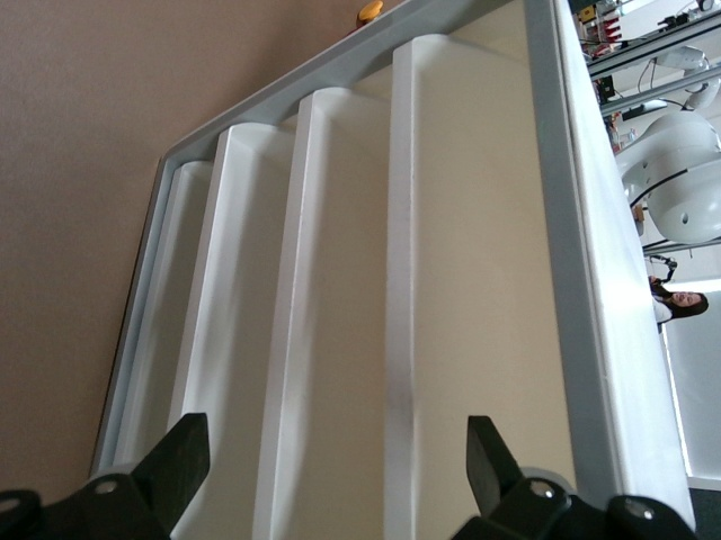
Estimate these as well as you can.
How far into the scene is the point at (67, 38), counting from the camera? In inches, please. 11.6 inches
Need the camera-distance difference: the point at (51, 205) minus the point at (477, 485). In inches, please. 5.3 inches
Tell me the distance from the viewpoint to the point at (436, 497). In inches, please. 6.1 inches
